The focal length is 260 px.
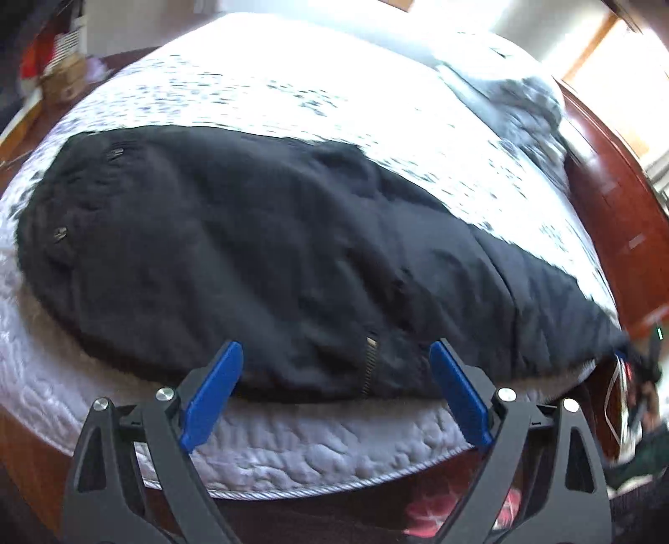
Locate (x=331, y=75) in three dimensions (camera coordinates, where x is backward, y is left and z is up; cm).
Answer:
(-49.8, 1.0, 49.8)

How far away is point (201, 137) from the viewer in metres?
0.172

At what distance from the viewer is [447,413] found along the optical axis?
0.202 meters

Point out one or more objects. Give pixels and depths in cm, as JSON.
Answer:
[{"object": "black pants", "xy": [250, 251], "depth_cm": 16.1}, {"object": "bed", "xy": [292, 451], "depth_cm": 15.2}]

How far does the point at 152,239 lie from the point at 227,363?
100 millimetres

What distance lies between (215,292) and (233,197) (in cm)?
6.8

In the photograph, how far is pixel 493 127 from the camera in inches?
32.92

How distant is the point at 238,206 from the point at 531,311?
1.108 ft

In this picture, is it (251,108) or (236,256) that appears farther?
(251,108)

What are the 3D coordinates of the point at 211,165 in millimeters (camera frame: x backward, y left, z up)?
(-164, 92, 83)

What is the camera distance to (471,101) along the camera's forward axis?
34.74 inches

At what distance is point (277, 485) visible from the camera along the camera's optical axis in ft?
0.440

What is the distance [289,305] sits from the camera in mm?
163

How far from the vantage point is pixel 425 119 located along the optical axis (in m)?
0.554

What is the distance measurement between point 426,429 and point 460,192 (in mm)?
382

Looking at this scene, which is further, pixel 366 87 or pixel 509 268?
pixel 366 87

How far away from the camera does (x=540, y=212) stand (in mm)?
563

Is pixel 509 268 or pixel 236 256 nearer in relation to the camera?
pixel 236 256
